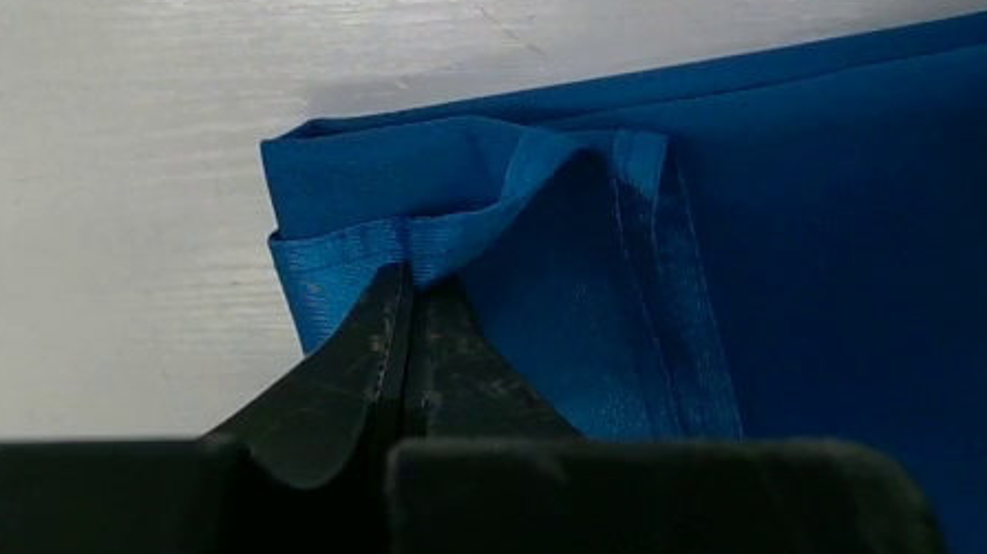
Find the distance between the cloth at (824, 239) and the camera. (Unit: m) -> 0.145 metres
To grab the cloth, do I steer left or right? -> Right
